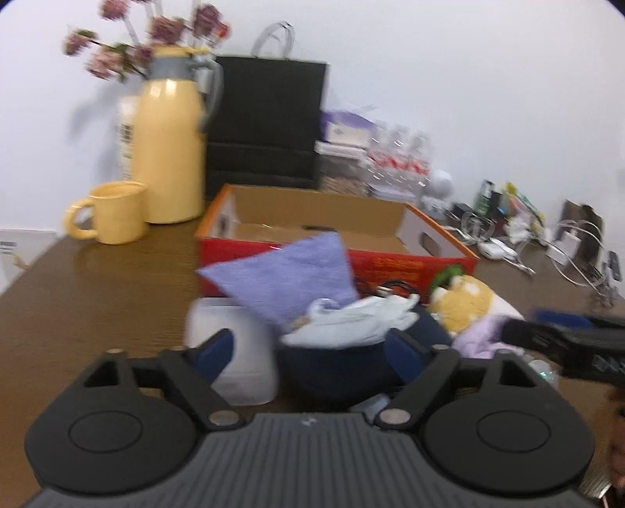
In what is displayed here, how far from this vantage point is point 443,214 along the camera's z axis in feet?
2.50

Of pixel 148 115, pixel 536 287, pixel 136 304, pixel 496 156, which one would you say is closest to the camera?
pixel 136 304

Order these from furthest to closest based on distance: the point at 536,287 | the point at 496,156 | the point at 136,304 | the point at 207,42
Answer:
1. the point at 496,156
2. the point at 536,287
3. the point at 207,42
4. the point at 136,304

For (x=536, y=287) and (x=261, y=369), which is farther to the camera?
(x=536, y=287)

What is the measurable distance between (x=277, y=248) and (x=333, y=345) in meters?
0.12

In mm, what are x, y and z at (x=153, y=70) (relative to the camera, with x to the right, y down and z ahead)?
(-259, -315, 354)

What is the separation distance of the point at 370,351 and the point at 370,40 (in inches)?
28.46

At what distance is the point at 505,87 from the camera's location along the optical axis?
63.7 centimetres

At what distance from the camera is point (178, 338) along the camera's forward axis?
23.8 centimetres

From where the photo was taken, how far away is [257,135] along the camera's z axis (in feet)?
1.84

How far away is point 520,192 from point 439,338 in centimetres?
90.0

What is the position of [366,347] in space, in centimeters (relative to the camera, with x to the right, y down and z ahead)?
(4.1, 6.3, 20.8)

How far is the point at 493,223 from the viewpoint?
0.77 metres

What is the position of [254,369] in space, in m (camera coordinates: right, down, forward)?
(-0.038, 0.073, 0.185)

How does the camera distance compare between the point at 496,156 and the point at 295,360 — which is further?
the point at 496,156

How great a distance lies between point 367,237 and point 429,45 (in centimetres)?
57.9

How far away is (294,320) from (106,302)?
20.7 cm

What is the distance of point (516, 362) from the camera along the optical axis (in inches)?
2.99

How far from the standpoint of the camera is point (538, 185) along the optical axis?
80.4cm

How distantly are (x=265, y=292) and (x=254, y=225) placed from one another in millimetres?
264

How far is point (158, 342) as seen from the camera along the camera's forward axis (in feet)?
0.75

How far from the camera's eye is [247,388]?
7.28 inches

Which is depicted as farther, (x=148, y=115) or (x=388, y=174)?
(x=388, y=174)
